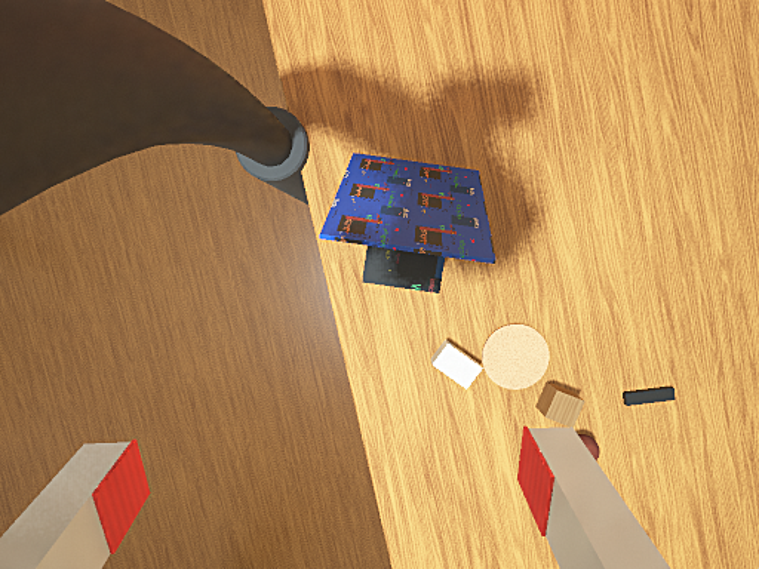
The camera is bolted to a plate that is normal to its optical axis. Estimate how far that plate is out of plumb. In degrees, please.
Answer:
85
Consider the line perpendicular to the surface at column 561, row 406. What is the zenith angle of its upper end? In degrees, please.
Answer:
1
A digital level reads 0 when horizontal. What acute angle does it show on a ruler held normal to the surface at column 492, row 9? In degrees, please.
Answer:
90
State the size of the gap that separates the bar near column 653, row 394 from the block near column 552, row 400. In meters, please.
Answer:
0.063
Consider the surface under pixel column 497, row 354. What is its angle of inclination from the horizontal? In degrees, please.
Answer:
0
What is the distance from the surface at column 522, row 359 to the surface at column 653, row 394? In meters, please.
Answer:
0.171
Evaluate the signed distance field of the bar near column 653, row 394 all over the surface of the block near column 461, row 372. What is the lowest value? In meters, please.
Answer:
0.190
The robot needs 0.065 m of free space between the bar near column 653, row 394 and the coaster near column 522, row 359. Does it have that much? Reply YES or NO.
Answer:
YES.
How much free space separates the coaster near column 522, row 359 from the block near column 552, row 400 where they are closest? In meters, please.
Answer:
0.010
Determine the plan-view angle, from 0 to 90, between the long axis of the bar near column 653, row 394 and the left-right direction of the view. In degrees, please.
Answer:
8
